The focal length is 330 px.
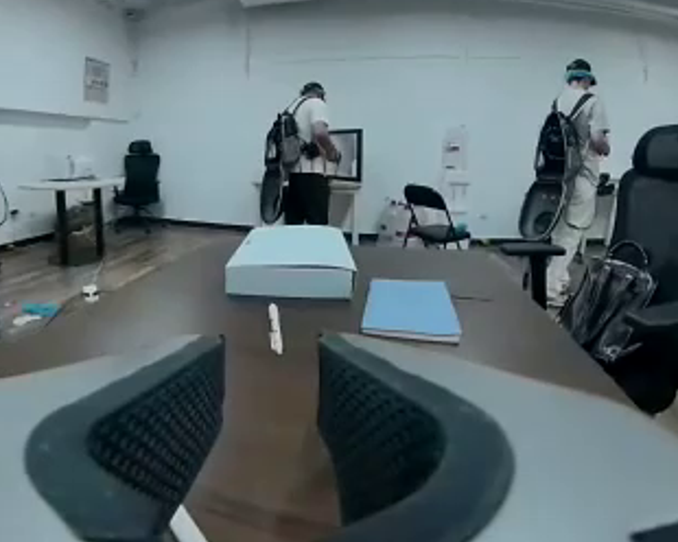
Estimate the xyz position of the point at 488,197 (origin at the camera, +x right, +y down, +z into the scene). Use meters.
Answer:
(1.664, -0.729, 3.548)

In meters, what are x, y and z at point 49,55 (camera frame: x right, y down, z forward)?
(-3.037, -2.107, 2.139)

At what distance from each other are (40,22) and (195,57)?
197.0 centimetres

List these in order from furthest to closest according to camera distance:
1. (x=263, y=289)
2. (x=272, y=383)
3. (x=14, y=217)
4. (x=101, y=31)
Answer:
1. (x=101, y=31)
2. (x=14, y=217)
3. (x=263, y=289)
4. (x=272, y=383)

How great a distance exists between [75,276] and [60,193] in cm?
82.2

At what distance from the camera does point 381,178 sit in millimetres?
3613

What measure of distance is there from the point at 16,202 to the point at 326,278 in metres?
3.662

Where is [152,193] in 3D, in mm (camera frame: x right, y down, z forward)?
(-2460, -934, 3851)

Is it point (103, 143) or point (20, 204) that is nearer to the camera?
point (20, 204)

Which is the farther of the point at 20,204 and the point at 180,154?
the point at 180,154

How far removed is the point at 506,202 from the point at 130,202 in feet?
14.963

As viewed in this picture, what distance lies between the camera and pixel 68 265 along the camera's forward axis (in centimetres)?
245.5

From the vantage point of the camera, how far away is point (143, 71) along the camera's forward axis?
346.1 cm

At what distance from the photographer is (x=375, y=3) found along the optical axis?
3.005m

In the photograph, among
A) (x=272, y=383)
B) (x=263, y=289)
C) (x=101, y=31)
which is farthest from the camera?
(x=101, y=31)

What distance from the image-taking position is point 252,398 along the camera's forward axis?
0.380 m

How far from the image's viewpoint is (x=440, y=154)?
3.462 meters

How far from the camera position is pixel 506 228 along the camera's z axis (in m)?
3.624

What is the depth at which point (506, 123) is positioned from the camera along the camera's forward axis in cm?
328.9

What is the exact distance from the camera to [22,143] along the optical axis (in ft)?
7.318

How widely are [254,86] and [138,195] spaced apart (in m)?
2.129

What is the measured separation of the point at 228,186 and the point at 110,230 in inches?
65.74
